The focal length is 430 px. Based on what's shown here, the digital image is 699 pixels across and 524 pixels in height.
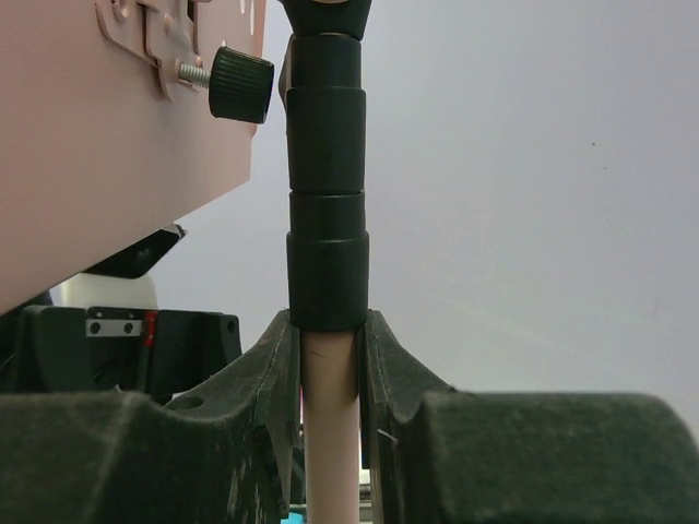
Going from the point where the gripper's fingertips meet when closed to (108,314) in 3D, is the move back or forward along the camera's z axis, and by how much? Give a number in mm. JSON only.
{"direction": "forward", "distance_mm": 75}

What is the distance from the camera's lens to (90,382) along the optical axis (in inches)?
7.40

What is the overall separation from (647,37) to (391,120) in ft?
1.281

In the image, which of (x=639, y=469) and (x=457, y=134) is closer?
(x=639, y=469)

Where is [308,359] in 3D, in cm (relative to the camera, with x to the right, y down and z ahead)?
(-1.3, 2.7, 12.4)

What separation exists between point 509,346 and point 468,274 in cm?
12.6

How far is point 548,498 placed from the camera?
2.9 centimetres

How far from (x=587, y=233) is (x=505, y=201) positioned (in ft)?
0.385

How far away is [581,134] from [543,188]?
9.0 cm

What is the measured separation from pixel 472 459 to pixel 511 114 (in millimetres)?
676

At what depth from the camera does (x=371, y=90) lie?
2.629 ft

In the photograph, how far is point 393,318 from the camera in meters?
0.852

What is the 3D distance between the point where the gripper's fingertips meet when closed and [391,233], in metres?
0.677

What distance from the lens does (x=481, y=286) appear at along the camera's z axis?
0.663 m

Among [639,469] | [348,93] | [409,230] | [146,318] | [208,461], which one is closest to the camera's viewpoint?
[639,469]

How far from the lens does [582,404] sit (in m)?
0.033

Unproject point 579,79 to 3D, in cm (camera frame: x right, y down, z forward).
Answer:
(32.3, -26.5, 60.3)

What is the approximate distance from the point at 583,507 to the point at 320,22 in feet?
0.349

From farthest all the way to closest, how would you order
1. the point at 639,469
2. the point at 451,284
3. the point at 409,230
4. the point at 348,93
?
the point at 409,230 → the point at 451,284 → the point at 348,93 → the point at 639,469

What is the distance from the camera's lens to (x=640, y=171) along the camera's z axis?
1.881 feet

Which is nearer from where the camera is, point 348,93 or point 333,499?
point 348,93

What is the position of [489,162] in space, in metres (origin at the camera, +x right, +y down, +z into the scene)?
(0.199, -0.150, 0.621)

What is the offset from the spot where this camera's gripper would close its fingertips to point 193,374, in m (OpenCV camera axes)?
(-0.095, 0.050, 0.120)

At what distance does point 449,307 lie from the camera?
2.374 ft

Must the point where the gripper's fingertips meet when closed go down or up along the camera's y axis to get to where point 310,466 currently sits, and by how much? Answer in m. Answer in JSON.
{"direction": "down", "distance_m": 0.044}

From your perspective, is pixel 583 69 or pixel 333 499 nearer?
pixel 333 499

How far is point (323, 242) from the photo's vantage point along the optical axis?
0.114 meters
